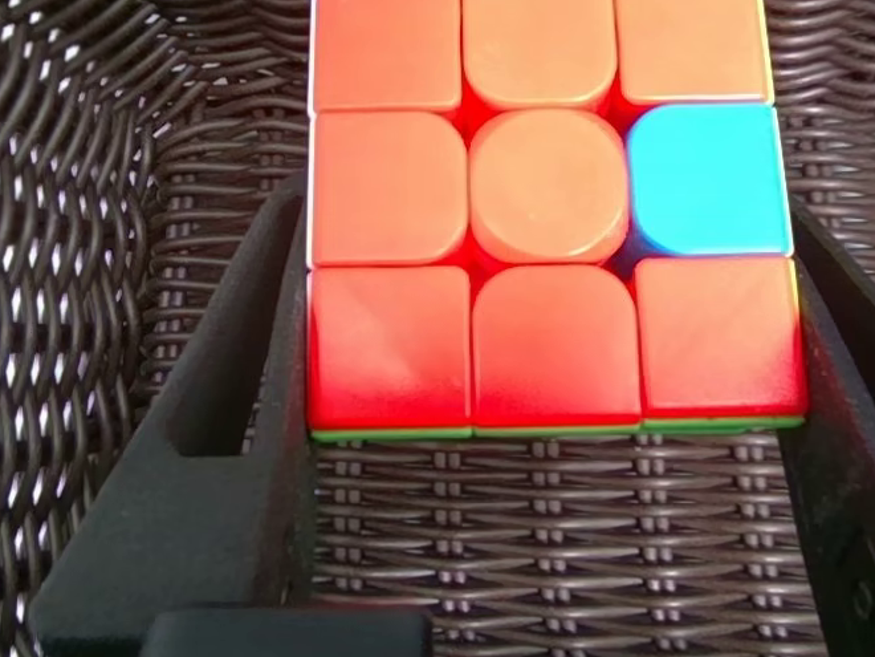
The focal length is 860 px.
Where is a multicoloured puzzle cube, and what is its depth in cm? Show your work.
Position in the image: (553, 293)
Opposite edges: (310, 208), (786, 198)
Size in pixels = sqrt((786 - 310)^2 + (208 - 198)^2) = 476 px
Real size: about 5.9 cm
Depth = focal length * real size / size in pixels = 860 * 5.9 / 476 = 10.7 cm
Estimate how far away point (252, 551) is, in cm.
7.5
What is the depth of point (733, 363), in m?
0.102
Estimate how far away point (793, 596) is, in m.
0.173
